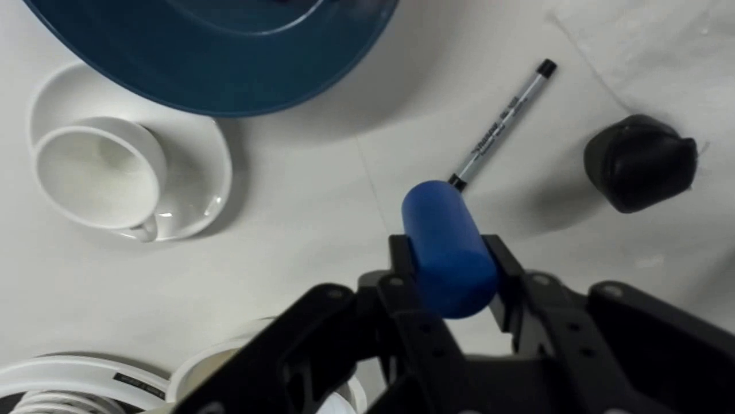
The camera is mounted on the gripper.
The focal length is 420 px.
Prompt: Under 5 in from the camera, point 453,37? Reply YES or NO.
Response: NO

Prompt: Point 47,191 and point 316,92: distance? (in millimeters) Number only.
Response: 158

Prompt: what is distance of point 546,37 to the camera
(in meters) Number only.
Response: 0.250

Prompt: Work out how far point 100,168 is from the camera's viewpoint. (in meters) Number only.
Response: 0.232

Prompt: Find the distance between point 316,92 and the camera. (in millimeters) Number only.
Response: 195

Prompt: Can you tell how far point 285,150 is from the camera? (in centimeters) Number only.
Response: 28.0

